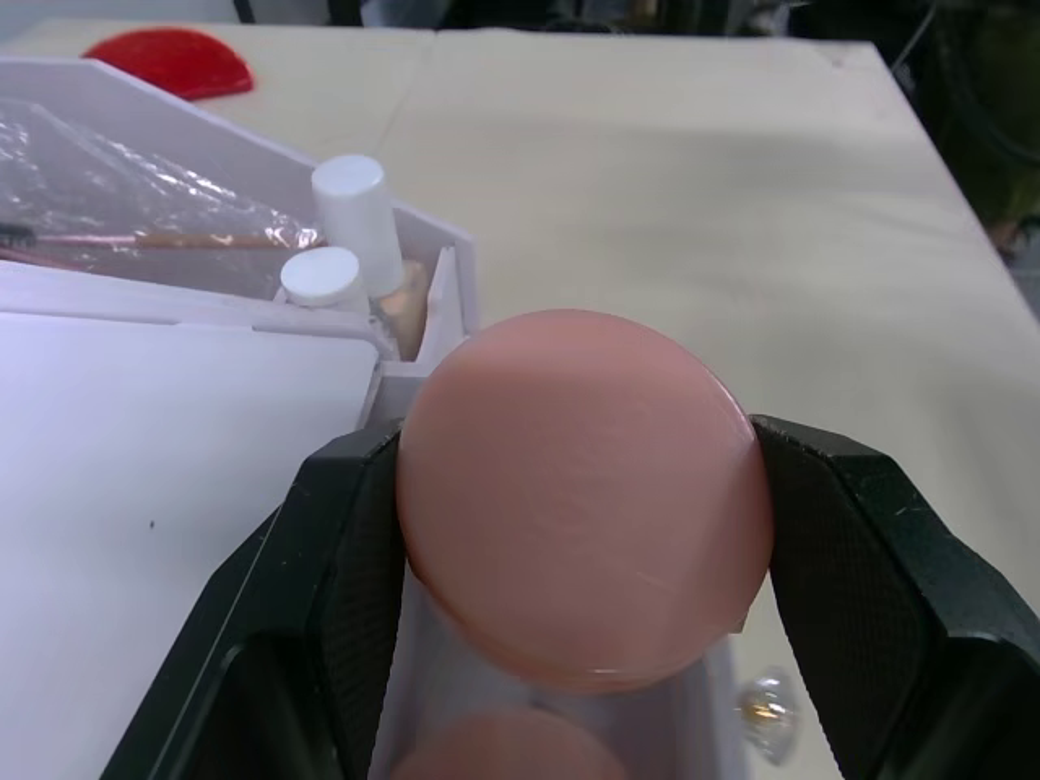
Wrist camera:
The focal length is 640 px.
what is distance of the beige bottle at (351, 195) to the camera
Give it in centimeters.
The depth is 21.7 cm.
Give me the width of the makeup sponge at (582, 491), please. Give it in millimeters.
Maybe 49 mm.
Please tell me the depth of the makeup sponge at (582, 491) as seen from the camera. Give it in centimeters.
It's 8.4 cm away.
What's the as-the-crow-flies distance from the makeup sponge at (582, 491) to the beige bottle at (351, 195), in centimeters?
Best guess: 16.8 cm.
